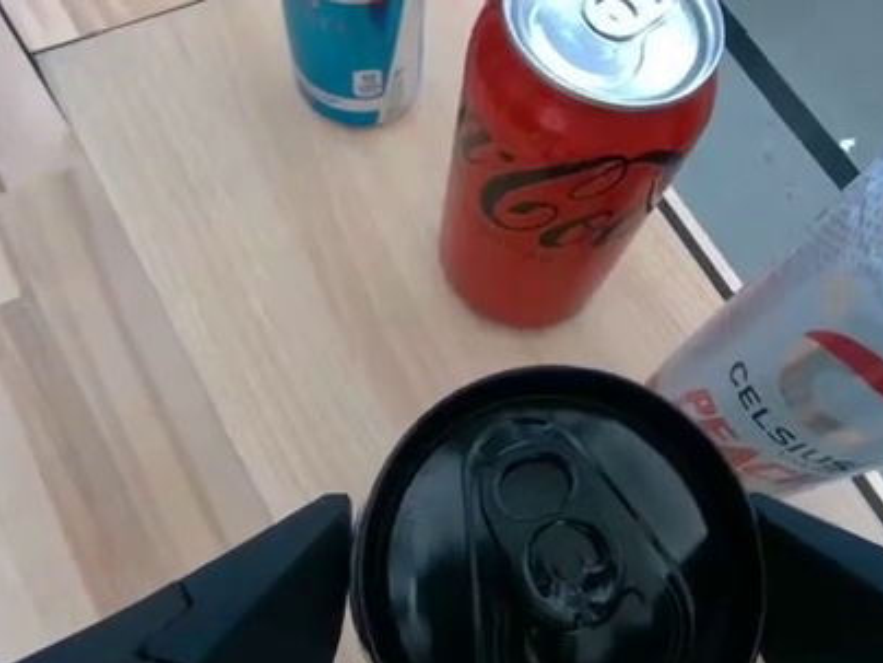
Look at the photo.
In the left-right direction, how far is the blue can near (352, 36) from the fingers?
5.5 cm left
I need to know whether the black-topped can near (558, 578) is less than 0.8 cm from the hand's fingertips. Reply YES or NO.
NO
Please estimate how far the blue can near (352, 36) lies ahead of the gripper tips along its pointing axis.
17.7 cm
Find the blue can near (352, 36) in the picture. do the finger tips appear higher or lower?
lower
